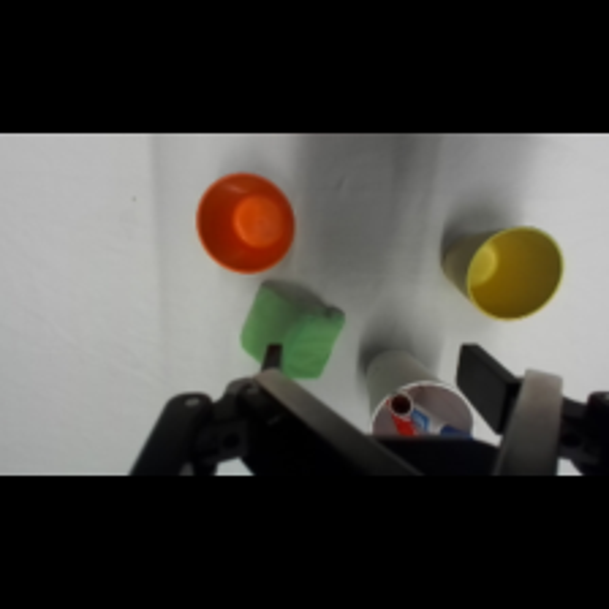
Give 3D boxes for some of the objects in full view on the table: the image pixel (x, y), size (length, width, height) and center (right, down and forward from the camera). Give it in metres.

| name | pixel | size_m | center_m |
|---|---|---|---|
| yellow cup | [512, 273] | [0.083, 0.075, 0.078] | [0.179, -0.036, 0.313] |
| green sponge | [284, 314] | [0.098, 0.083, 0.049] | [-0.013, 0.029, 0.348] |
| orange cup | [246, 224] | [0.082, 0.078, 0.072] | [-0.050, -0.074, 0.310] |

